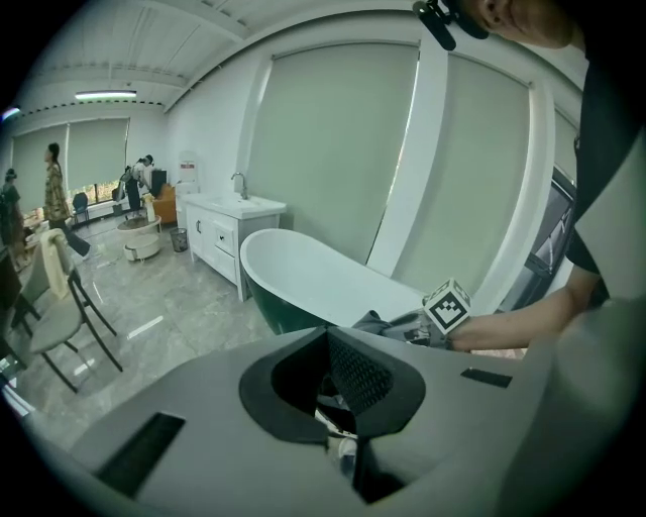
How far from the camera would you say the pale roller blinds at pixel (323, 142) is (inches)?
~45.7 inches

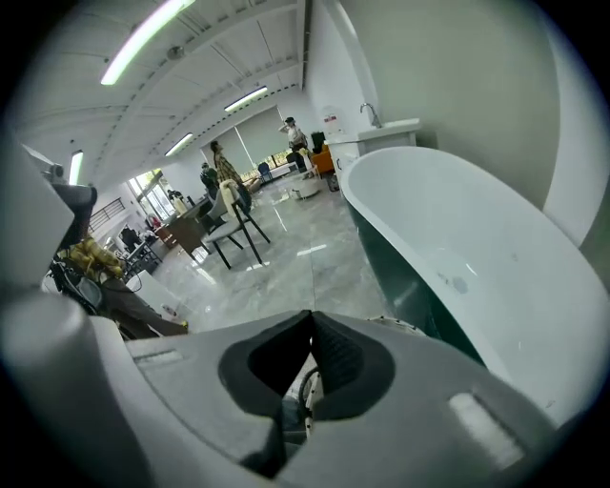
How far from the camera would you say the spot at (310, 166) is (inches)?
~89.1 inches

